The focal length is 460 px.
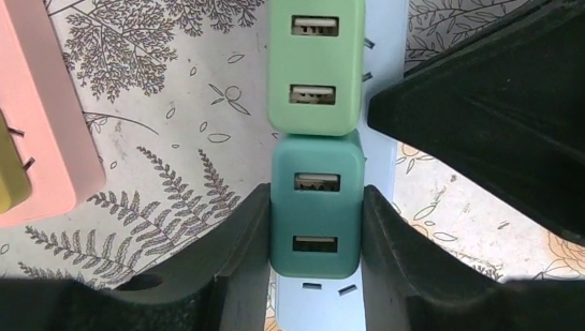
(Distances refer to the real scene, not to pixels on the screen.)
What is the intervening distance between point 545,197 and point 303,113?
0.238 ft

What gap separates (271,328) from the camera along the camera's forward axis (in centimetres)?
22.8

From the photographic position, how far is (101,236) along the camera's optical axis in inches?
8.92

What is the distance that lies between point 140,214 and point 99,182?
0.077ft

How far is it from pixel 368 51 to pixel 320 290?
96mm

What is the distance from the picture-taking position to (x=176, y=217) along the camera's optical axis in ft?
0.718

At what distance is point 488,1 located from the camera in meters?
0.175

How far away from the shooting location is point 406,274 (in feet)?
0.256

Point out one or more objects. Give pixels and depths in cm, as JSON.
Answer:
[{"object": "pink power strip", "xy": [29, 56], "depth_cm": 18.1}, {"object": "light green plug", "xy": [316, 58], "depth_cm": 11.8}, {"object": "light blue power strip", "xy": [390, 2], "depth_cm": 15.5}, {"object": "teal plug", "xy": [316, 211], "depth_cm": 12.8}]

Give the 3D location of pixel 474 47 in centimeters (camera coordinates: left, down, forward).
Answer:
(-5.2, -3.3, 12.6)

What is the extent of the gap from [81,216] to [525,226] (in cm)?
20.4

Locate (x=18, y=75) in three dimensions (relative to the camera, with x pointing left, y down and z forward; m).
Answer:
(0.104, -0.035, 0.181)

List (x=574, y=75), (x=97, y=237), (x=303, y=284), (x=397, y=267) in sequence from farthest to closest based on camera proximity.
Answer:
(x=97, y=237) → (x=303, y=284) → (x=574, y=75) → (x=397, y=267)

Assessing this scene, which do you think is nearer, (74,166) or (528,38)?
(528,38)

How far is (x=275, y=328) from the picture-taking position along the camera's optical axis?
22.7 cm

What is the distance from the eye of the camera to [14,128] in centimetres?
18.6

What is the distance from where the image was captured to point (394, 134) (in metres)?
0.154

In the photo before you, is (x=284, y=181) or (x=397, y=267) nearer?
(x=397, y=267)
